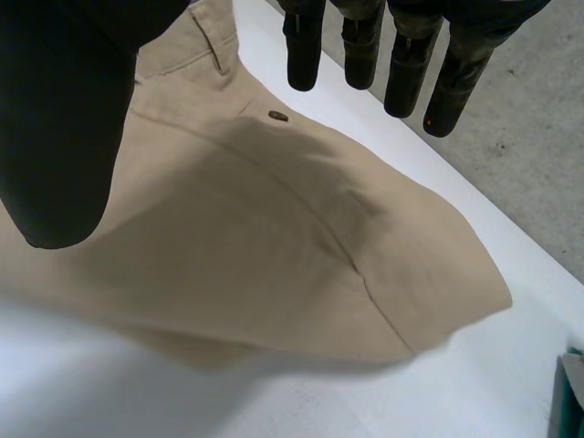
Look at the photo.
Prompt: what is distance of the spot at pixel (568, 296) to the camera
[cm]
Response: The spot at pixel (568, 296) sits about 49.8 centimeters away.

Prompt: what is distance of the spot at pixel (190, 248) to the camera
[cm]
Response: The spot at pixel (190, 248) sits about 21.7 centimeters away.

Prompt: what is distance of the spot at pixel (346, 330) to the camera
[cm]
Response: The spot at pixel (346, 330) sits about 23.9 centimeters away.

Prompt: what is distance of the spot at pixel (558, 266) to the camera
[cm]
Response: The spot at pixel (558, 266) sits about 57.0 centimeters away.

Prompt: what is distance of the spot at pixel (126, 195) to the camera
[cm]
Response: The spot at pixel (126, 195) sits about 22.0 centimeters away.

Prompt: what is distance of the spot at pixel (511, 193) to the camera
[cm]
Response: The spot at pixel (511, 193) sits about 60.5 centimeters away.

